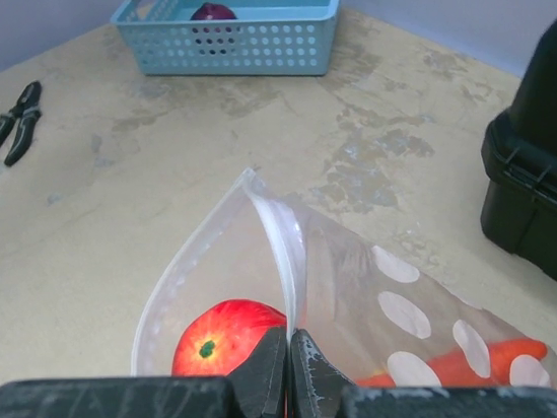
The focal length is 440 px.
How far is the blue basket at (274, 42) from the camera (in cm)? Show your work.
Actual size ≈ 28.3 cm
Opposite edges: (115, 25), (335, 25)
Size in the image = 335 - 115 = 220 px
Depth = focal length * actual size / size in the image = 440 * 28.3 / 220 = 56.6 cm
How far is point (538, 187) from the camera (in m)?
0.301
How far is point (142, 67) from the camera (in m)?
0.620
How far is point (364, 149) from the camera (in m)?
0.497
